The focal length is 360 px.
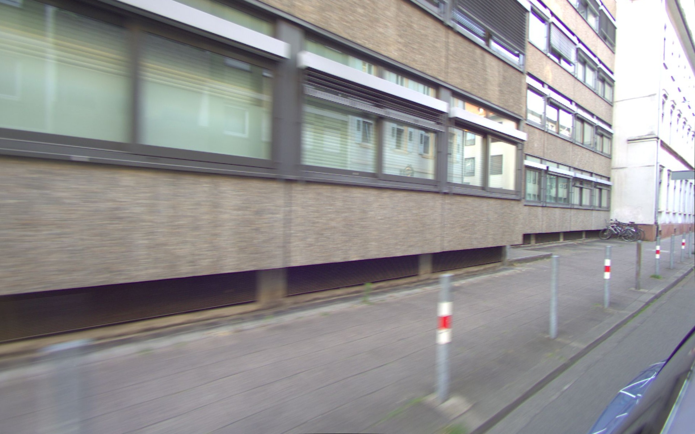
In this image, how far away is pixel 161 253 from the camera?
3632 millimetres

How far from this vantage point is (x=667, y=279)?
8.34 meters

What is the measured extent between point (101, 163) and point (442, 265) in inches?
243

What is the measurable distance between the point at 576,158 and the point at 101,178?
1959cm

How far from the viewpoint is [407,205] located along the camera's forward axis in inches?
242

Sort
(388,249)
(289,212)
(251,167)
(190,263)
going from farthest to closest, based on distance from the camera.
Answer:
1. (388,249)
2. (289,212)
3. (251,167)
4. (190,263)

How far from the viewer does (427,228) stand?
6.49 metres

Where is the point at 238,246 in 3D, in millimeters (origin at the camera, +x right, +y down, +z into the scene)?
(-1212, 368, 4147)

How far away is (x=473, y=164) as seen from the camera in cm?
4107

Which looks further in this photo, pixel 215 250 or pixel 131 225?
pixel 215 250

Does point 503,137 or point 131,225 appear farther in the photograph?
point 503,137

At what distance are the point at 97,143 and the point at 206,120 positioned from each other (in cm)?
112

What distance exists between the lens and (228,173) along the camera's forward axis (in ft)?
13.2

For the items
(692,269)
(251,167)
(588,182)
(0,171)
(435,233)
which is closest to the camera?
(0,171)

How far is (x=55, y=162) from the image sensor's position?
3055 millimetres

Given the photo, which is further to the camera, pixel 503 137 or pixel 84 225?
pixel 503 137

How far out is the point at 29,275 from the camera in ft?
9.72

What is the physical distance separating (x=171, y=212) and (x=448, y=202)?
4.99m

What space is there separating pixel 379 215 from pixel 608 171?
2136 centimetres

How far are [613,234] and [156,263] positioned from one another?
23.7m

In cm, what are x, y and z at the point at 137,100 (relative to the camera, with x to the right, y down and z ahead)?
(-196, -104, 343)

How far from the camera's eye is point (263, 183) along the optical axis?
14.2 feet

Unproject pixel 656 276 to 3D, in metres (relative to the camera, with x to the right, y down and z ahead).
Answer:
(7.50, 1.47, 8.60)
